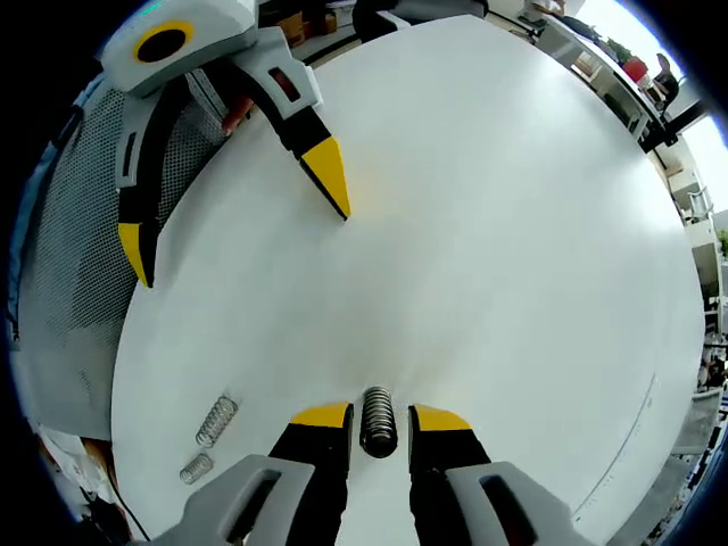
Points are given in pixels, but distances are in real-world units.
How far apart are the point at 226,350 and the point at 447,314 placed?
0.491ft

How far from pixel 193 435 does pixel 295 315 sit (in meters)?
0.146

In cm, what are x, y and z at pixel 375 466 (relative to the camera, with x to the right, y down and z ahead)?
(0.2, 12.5, 13.5)

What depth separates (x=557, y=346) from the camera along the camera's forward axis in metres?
0.147

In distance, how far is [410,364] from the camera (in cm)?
14.3

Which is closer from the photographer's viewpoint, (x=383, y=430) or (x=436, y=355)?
(x=383, y=430)

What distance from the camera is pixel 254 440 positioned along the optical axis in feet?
0.437

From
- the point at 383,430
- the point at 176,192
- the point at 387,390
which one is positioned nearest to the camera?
the point at 383,430

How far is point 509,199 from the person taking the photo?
0.158m

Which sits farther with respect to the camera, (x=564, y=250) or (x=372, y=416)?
(x=564, y=250)

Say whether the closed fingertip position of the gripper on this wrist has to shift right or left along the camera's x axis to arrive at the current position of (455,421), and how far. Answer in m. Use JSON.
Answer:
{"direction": "right", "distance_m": 0.029}

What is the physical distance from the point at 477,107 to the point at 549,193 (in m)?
0.107

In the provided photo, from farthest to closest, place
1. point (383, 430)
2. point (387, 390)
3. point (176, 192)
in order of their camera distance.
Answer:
point (176, 192)
point (387, 390)
point (383, 430)

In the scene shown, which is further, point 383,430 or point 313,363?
point 313,363

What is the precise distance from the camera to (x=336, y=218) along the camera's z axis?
0.151 m

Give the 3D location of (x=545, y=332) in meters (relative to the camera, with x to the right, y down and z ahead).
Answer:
(0.130, 0.034, 0.148)

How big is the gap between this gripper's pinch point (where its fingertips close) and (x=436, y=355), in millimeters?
44

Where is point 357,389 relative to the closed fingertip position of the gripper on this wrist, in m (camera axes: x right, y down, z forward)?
(-0.014, 0.001, 0.015)

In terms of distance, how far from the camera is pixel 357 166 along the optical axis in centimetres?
15.6

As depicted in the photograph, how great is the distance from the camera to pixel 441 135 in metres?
0.162

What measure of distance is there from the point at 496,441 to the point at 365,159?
231 mm

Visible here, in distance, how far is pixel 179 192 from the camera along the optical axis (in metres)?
0.162

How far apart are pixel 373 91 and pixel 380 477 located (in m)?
0.314

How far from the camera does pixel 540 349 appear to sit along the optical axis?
14.6 cm

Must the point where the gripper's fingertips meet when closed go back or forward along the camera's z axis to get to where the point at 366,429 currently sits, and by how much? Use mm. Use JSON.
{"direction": "back", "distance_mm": 38}

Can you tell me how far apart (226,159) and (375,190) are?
5.18 inches

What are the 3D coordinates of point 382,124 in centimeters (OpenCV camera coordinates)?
(0.7, -13.0, 16.1)
